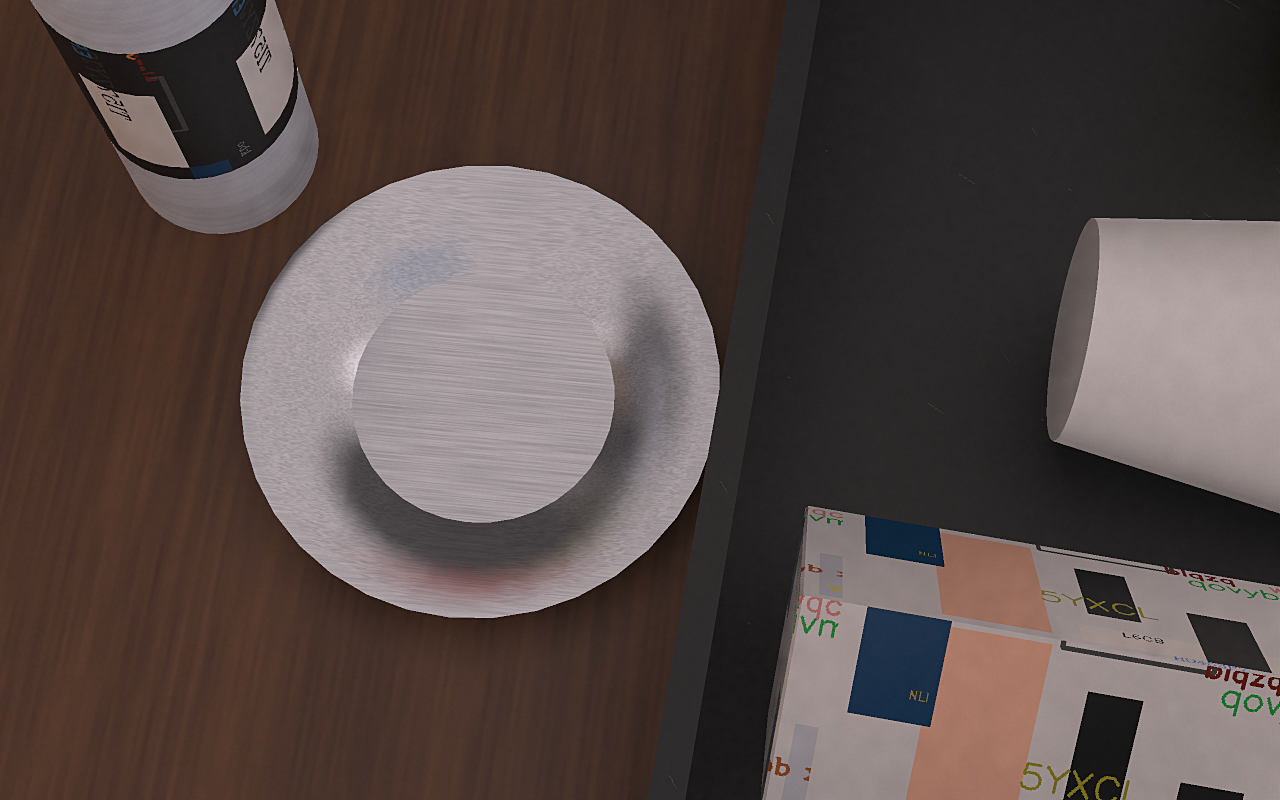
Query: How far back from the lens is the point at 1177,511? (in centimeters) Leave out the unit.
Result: 58.2
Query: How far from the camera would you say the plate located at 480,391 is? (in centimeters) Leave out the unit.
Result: 59.3
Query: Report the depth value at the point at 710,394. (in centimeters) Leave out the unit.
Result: 58.0
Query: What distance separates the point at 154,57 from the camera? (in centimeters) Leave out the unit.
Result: 50.8
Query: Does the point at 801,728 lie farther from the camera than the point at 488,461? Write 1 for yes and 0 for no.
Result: 0
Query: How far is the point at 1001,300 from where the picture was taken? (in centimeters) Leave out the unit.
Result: 60.4
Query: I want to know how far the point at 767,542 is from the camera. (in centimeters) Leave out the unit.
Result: 57.9
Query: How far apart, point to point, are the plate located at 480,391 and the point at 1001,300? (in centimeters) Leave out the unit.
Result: 16.2
